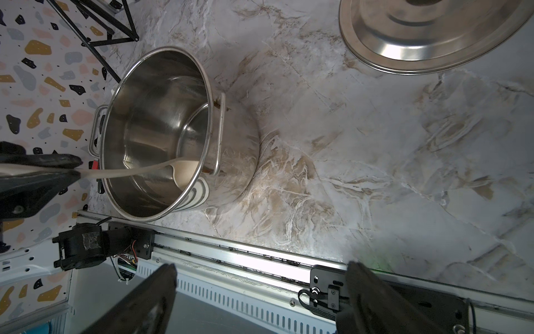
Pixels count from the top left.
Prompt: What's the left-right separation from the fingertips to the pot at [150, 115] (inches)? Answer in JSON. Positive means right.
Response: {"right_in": -10.0}

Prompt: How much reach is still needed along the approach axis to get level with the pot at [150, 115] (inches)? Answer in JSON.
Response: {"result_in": 13.8}

